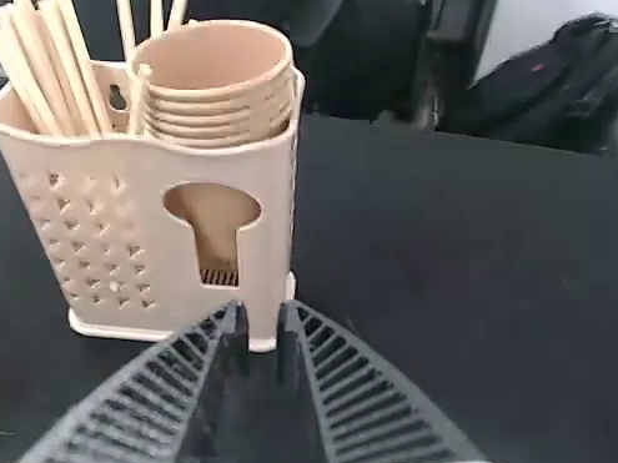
which one is more distant pixel (477, 243) or pixel (522, 428)
(1) pixel (522, 428)
(2) pixel (477, 243)
(2)

Quick one: depth of pixel (549, 122)?
(1) 55 cm
(2) 14 cm
(3) 27 cm
(4) 112 cm
(4)

Does the black table @ (490, 257) lie beyond 70 cm of the camera?
(1) No
(2) Yes
(1)

Compared with pixel (304, 167), is pixel (597, 318) closer to the camera?
(1) No
(2) Yes
(2)

As seen in the photo, which lies farther from the camera: pixel (281, 447) or pixel (366, 176)?
(1) pixel (366, 176)
(2) pixel (281, 447)
(1)

Please compute the straight-line distance between pixel (477, 243) and pixel (366, 176).
(1) 5 cm
(2) 35 cm
(3) 18 cm
(4) 10 cm
(4)

